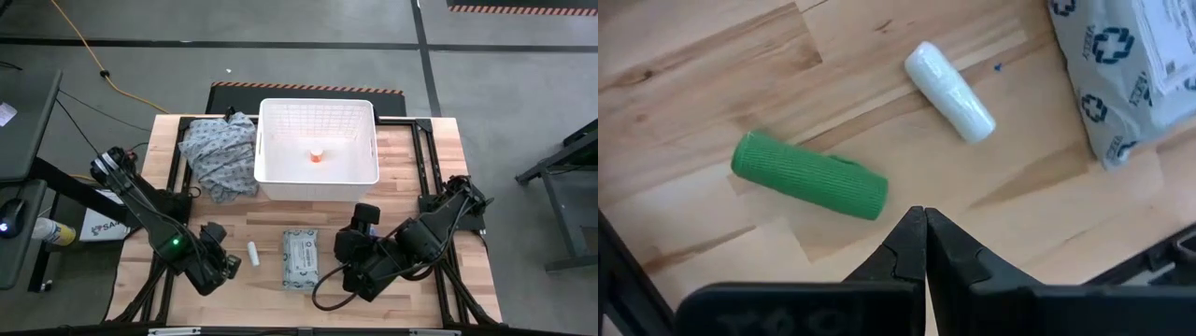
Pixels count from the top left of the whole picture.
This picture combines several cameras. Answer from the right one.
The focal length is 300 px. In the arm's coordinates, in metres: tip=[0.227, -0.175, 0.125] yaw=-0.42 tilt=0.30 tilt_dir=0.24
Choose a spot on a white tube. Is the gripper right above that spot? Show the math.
White tube: at (950, 91)
Where the gripper would land: (875, 170)
Error right in the image ≈ 0.052 m
Error up in the image ≈ 0.056 m
Image right, in the arm's axes = (cos(yaw), sin(yaw)) = (cos(-0.42), sin(-0.42)) = (0.913, -0.408)
Image up, in the arm's axes = (-sin(yaw), cos(yaw)) = (0.408, 0.913)
Move = error right · image right + error up · image up = 0.052 · (0.913, -0.408) + 0.056 · (0.408, 0.913) = (0.070, 0.030) m
New position = tip + move = (0.227, -0.175) + (0.070, 0.030) = (0.297, -0.145) m
Length of the move = √(0.070² + 0.030²) = 0.076 m
Lined up (within 0.02 m)? 0.076 ≥ 0.02, so no
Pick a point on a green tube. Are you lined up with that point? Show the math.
Green tube: at (808, 175)
Where the gripper would land: (875, 170)
Error right in the image ≈ -0.047 m
Error up in the image ≈ 0.001 m
Image right, in the arm's axes = (cos(yaw), sin(yaw)) = (cos(-0.42), sin(-0.42)) = (0.913, -0.408)
Image up, in the arm's axes = (-sin(yaw), cos(yaw)) = (0.408, 0.913)
Move = error right · image right + error up · image up = -0.047 · (0.913, -0.408) + 0.001 · (0.408, 0.913) = (-0.043, 0.020) m
New position = tip + move = (0.227, -0.175) + (-0.043, 0.020) = (0.184, -0.155) m
Length of the move = √((-0.043)² + 0.020²) = 0.047 m
Lined up (within 0.02 m)? 0.047 ≥ 0.02, so no
